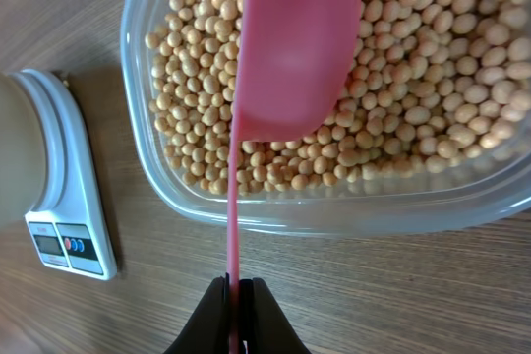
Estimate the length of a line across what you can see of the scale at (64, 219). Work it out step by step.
True size: about 21.5 cm
Opposite edges: (31, 69), (77, 273)
Apparent size = sqrt((77 - 31)^2 + (273 - 69)^2) = 209 px
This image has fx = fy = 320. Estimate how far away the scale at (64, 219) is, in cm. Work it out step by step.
Depth = focal length * true size / apparent size = 320 * 21.5 / 209 = 32.9 cm
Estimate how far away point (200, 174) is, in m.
0.14
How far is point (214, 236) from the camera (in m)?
0.24
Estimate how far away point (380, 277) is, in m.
0.17
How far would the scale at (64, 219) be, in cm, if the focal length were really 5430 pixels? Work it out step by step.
Depth = focal length * true size / apparent size = 5430 * 21.5 / 209 = 558.6 cm
